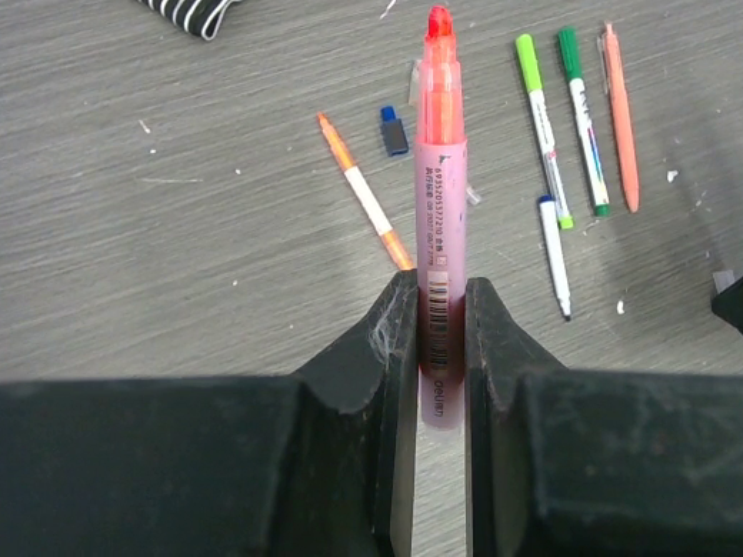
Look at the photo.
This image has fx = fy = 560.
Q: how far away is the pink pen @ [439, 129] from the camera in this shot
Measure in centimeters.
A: about 10.9 cm
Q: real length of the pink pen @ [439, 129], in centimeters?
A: about 9.4 cm
